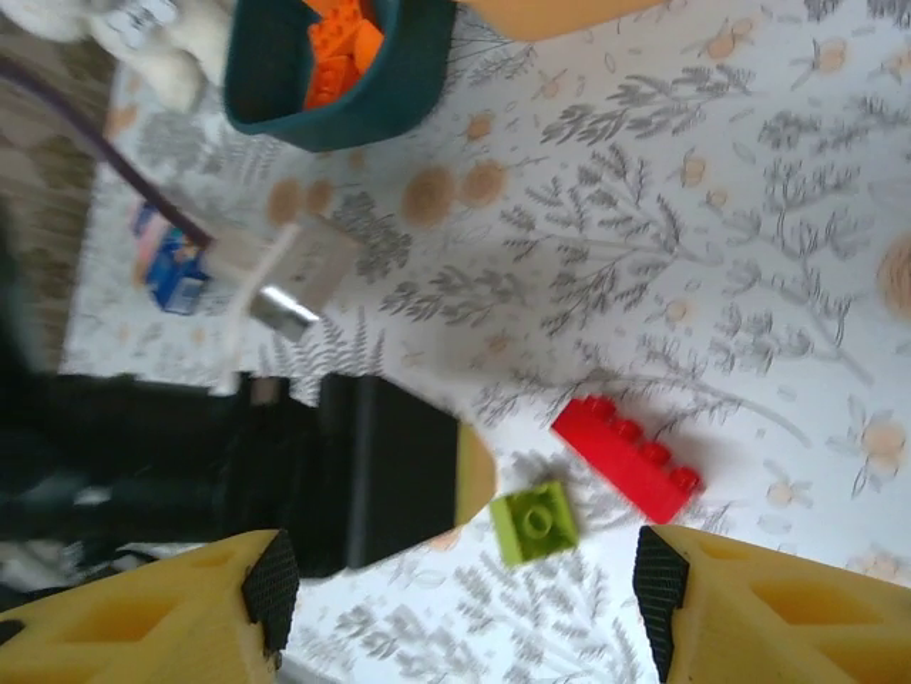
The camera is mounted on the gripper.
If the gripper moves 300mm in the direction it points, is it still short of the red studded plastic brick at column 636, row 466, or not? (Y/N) N
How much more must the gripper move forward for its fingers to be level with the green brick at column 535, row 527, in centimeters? 13.0
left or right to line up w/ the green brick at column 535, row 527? right
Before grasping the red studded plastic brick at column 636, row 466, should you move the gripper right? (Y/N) Y
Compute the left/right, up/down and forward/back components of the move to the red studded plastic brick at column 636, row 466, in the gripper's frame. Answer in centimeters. right by 7.3, down by 7.2, forward by 11.5
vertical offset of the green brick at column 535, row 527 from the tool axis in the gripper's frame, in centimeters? down by 11.8
